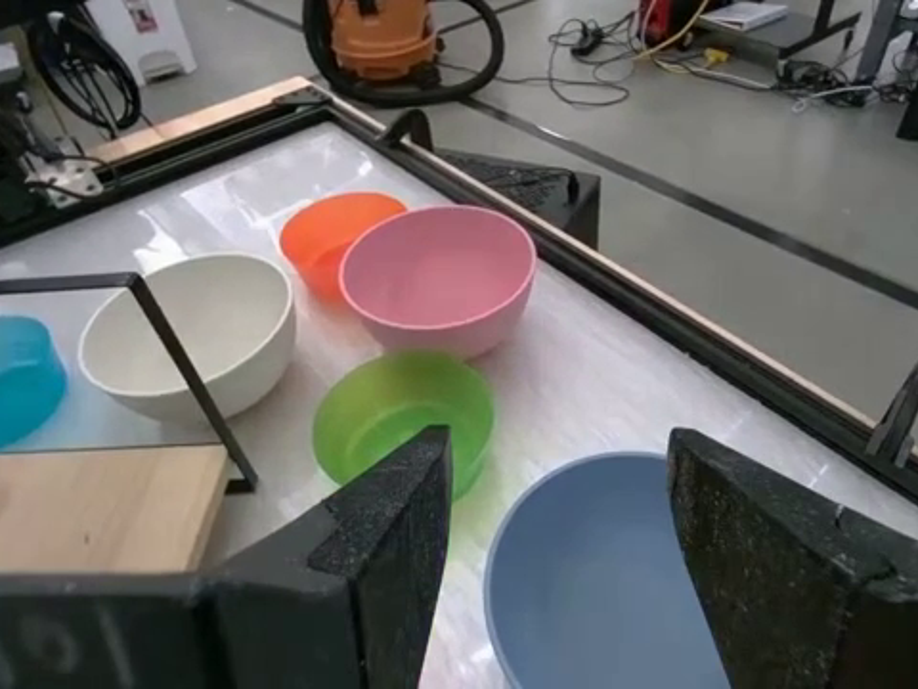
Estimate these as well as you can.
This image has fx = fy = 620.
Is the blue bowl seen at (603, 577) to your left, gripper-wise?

Nope.

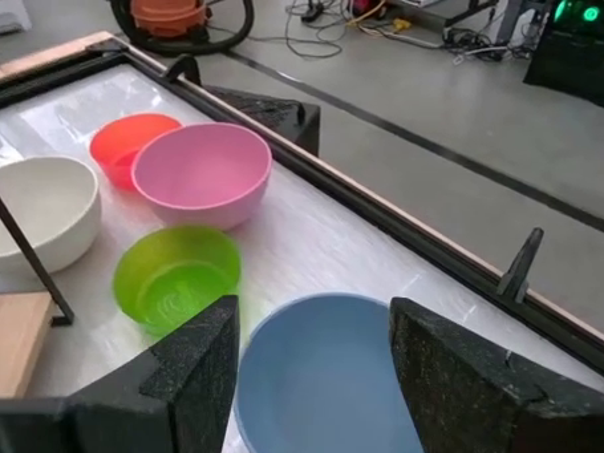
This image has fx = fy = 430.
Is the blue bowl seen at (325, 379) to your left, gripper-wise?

Nope.

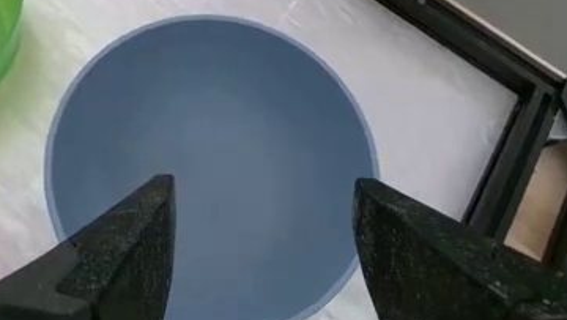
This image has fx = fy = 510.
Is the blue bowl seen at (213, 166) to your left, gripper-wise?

Yep.

